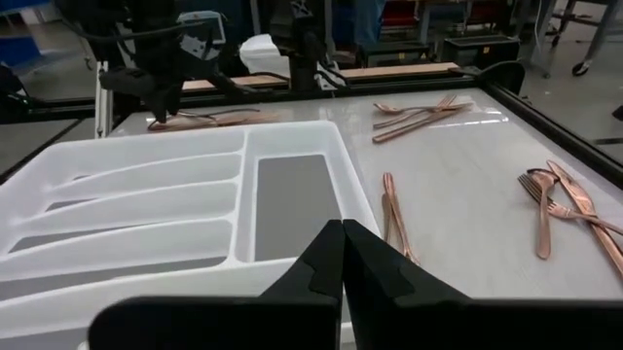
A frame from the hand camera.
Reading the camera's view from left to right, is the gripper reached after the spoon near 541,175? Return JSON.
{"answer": "no"}
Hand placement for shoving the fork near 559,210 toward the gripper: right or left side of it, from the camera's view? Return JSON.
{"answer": "right"}
